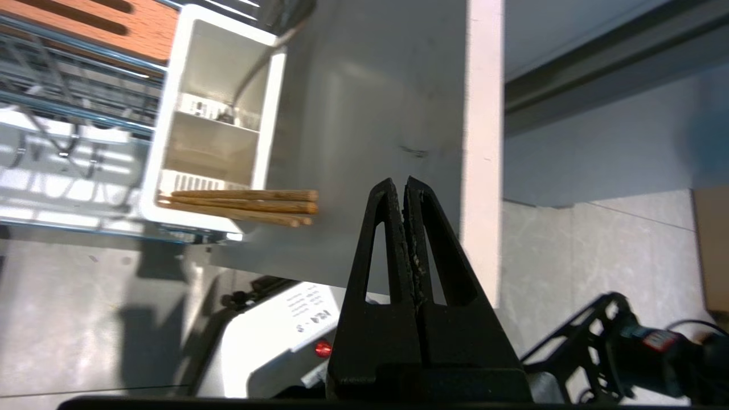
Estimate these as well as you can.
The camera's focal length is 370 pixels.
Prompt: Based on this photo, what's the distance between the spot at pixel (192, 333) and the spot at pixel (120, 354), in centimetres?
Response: 12.8 centimetres.

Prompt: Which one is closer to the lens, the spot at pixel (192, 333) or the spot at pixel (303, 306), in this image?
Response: The spot at pixel (303, 306).

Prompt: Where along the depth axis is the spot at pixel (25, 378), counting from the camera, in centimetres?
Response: 63.3 centimetres.

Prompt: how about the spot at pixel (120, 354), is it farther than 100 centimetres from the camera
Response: No.

